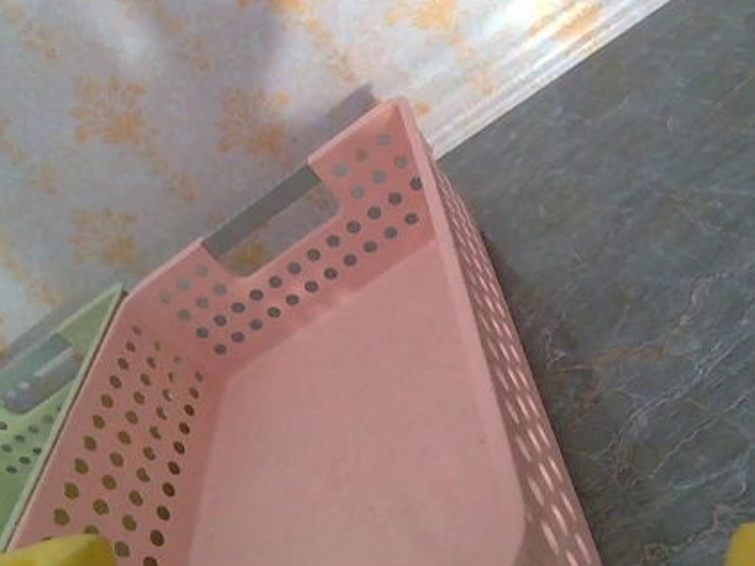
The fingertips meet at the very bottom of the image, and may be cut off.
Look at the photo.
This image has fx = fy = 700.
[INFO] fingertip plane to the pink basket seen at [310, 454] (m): 0.202
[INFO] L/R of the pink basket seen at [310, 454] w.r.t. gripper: left
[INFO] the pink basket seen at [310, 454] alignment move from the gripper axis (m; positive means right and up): -0.051, -0.144
